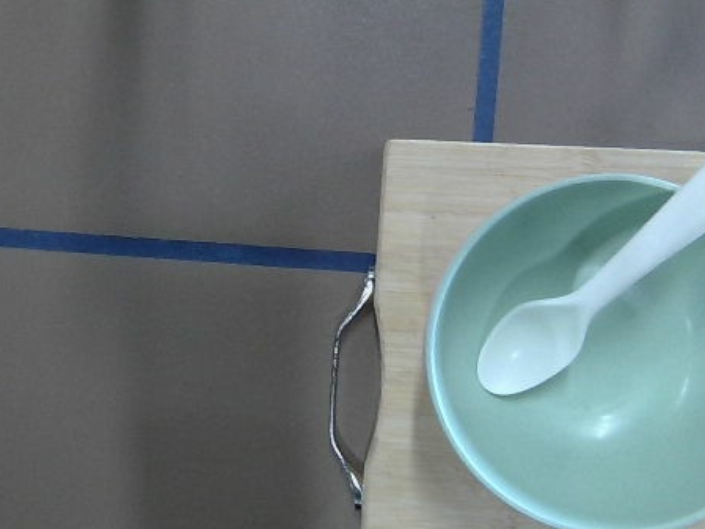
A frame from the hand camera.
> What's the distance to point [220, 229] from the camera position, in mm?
about 365 mm
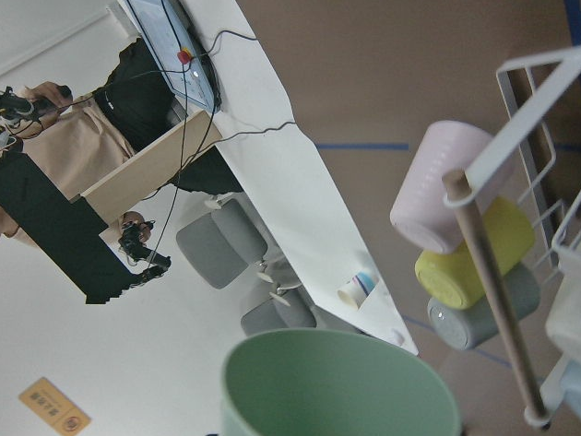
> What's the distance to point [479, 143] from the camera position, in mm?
about 317 mm
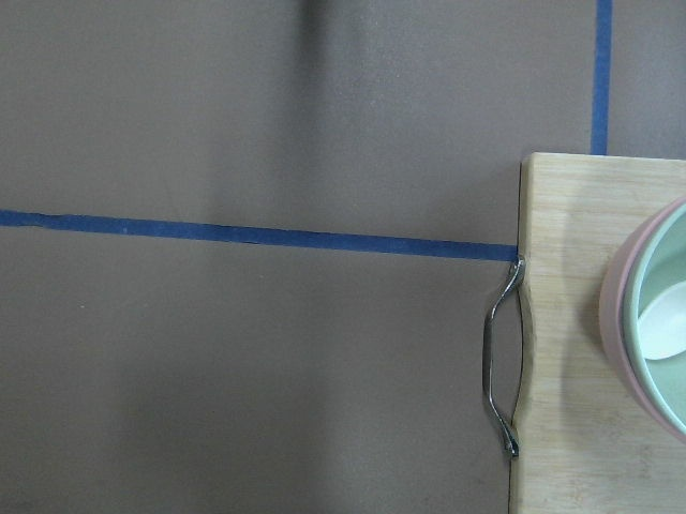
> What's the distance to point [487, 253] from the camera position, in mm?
about 304 mm
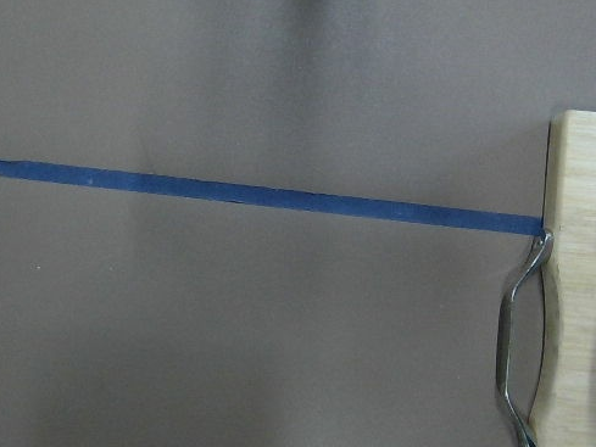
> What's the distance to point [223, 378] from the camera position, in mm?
about 292 mm
